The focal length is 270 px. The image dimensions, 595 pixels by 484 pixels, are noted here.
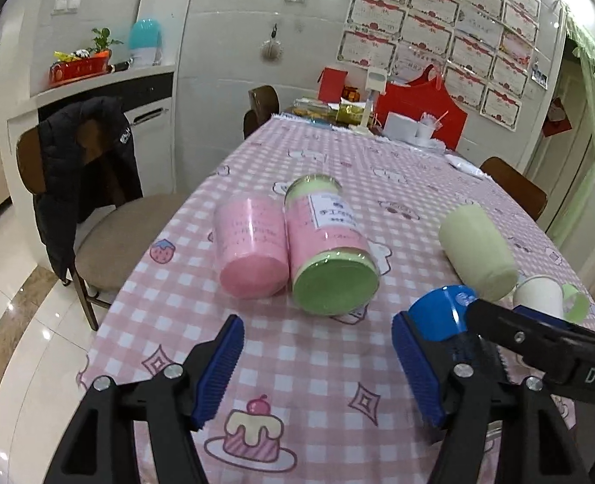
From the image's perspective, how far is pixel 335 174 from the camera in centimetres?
46.1

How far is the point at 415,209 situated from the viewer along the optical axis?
411 mm

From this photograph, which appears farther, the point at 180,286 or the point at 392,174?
the point at 392,174

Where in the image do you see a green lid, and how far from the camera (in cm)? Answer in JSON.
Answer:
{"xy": [332, 254], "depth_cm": 17.6}

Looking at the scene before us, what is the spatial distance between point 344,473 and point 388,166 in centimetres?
58.5

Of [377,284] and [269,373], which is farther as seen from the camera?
[377,284]

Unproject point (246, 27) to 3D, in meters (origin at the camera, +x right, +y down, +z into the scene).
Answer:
(-0.274, -1.060, 0.981)

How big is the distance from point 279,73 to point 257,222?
1.236m

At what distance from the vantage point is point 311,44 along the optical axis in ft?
3.344

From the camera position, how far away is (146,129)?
3.522 feet

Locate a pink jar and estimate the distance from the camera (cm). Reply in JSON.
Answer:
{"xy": [250, 250], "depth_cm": 18.4}

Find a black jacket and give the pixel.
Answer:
[87, 168]

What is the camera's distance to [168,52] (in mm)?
1032

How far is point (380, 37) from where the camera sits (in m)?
0.950

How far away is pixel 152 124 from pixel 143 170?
0.787 feet

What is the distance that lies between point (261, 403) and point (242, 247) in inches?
4.20

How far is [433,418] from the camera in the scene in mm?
58

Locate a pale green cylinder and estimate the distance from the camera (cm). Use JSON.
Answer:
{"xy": [478, 250], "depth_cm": 23.7}

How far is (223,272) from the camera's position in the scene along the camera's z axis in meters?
0.186

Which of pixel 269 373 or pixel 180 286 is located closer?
pixel 269 373

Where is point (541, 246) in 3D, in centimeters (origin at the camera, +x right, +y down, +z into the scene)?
(57.5, 0.5, 42.8)
